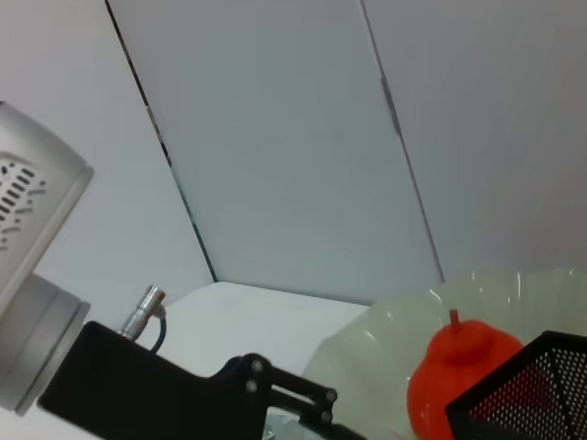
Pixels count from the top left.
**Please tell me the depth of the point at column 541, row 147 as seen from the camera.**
533 mm

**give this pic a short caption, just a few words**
robot gripper by a wavy-edged dish

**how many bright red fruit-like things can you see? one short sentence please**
there's just one.

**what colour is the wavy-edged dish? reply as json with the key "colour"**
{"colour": "pale green"}

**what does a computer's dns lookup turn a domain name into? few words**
an ip address

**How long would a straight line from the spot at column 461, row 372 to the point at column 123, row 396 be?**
221 mm

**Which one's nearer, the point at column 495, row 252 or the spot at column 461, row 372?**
the spot at column 461, row 372

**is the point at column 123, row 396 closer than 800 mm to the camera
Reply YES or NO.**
YES

